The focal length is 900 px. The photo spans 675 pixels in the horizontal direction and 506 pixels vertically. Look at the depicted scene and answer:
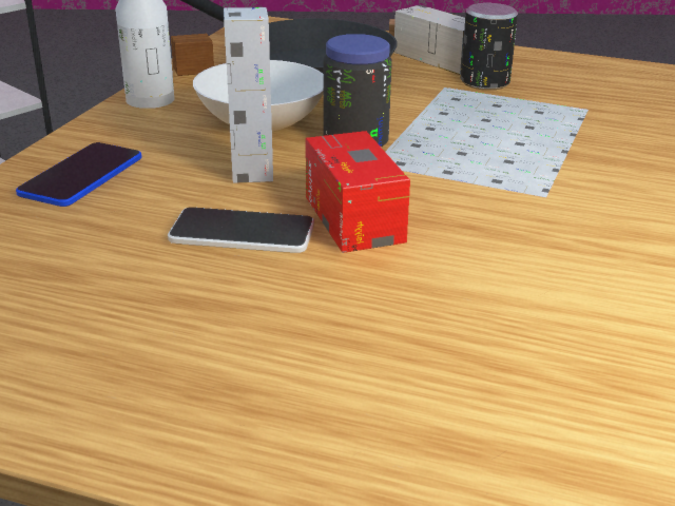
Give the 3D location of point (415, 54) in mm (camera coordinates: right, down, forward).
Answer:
(122, -314, 1423)

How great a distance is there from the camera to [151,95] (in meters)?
1.225

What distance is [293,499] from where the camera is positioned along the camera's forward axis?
2.024 ft

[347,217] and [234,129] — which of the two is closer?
[347,217]

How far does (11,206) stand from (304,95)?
16.52 inches

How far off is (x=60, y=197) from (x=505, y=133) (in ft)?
1.835

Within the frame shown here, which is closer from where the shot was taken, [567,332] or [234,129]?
[567,332]

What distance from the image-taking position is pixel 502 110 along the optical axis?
124.5cm

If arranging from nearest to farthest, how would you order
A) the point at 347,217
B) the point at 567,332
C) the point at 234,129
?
the point at 567,332 → the point at 347,217 → the point at 234,129

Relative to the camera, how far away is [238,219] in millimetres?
944

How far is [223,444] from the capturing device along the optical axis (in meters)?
0.664

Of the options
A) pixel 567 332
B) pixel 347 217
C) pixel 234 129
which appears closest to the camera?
pixel 567 332

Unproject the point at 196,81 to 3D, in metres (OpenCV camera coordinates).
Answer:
(-0.182, -0.221, 1.176)

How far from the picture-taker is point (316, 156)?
3.076 feet

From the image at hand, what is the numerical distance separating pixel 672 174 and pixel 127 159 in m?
0.649

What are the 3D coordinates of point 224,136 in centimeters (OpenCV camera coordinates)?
(-14.4, -14.8, 115.3)

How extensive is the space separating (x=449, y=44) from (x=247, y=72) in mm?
488

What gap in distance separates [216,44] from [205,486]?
0.992 m

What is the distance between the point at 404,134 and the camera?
1166 millimetres

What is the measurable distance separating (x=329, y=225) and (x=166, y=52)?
0.430 metres

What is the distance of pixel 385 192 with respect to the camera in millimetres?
883

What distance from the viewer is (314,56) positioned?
55.98 inches
